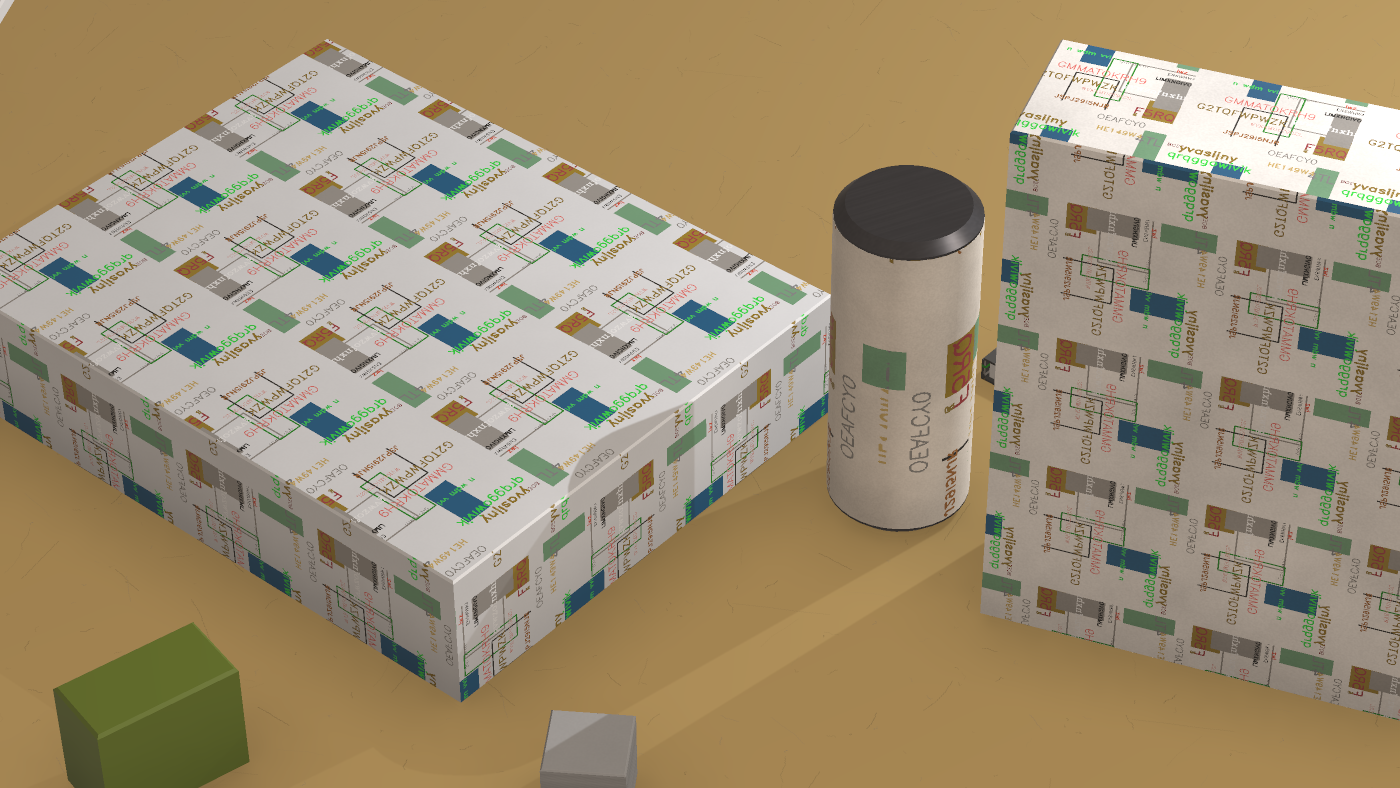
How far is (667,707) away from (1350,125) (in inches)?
12.24

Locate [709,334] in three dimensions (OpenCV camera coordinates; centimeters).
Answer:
(0.3, -2.2, 133.1)

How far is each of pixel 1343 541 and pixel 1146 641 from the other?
9.3cm

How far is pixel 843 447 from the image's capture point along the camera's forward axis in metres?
1.316

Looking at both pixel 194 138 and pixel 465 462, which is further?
pixel 194 138

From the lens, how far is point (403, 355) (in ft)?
4.339

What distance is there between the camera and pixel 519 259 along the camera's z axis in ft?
4.482

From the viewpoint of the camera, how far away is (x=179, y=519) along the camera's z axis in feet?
4.371

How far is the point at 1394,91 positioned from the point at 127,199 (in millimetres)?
541

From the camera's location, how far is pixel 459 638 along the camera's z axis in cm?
124.7

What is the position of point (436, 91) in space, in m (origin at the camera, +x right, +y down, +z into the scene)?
(-0.113, -0.129, 1.551)

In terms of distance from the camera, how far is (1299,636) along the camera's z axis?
1250 millimetres

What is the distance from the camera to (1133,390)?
121.0 cm

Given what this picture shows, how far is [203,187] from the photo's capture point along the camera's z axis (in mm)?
1402

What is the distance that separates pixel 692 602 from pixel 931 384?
0.117 metres

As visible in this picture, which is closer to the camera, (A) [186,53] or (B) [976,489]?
(B) [976,489]

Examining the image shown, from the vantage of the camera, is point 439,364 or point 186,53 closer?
point 439,364
